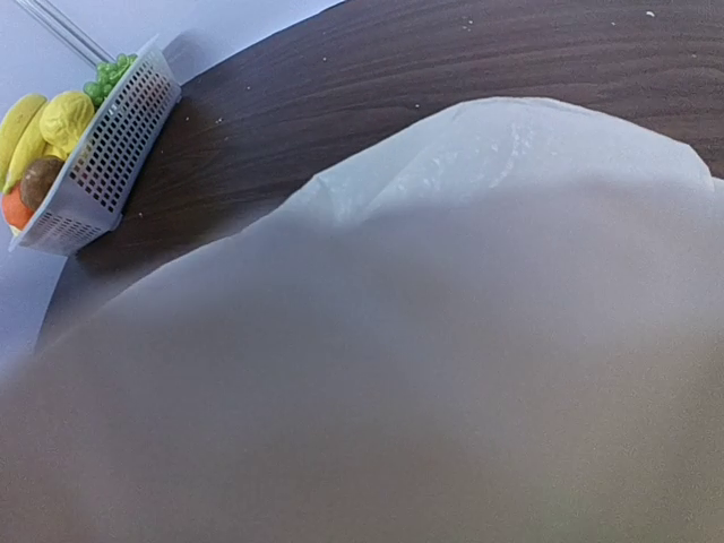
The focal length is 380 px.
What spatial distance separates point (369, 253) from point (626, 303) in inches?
4.63

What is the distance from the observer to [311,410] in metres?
0.138

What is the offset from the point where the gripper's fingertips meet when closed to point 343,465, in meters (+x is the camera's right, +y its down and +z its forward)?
(-0.010, 0.013, 0.028)

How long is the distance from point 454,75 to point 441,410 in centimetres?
20.4

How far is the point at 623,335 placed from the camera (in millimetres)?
111

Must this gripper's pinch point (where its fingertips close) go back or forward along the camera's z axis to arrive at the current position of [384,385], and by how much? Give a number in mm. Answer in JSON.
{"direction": "forward", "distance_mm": 47}

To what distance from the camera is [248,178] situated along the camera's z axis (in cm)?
28.7

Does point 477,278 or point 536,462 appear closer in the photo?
point 536,462

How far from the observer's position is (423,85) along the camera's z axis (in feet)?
0.771

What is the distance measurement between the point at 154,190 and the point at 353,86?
268 millimetres

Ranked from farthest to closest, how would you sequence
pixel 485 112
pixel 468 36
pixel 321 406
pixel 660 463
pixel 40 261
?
pixel 40 261 → pixel 468 36 → pixel 485 112 → pixel 321 406 → pixel 660 463

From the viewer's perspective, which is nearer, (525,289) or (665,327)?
(665,327)

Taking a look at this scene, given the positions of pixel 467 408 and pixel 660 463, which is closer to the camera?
pixel 660 463

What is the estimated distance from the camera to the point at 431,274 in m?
0.163

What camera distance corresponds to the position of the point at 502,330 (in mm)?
134

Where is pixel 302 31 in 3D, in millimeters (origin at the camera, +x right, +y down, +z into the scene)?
(-79, -289, 402)

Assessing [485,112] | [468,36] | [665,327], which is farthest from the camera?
[468,36]

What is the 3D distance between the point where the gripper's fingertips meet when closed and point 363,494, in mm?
27

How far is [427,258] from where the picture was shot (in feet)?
0.554

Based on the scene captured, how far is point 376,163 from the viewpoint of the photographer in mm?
213

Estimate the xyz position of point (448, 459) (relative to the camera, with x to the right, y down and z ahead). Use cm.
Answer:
(2.6, 6.2, 11.2)

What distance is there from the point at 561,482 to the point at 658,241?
9.6cm

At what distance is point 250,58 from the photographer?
1.453 feet

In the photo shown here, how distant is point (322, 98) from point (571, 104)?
0.193 meters

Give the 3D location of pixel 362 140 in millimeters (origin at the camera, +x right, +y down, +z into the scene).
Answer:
(-3, -82, 238)

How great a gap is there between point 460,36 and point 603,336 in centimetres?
23.5

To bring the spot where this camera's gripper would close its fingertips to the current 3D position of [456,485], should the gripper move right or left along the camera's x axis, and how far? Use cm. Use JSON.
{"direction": "right", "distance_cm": 2.6}
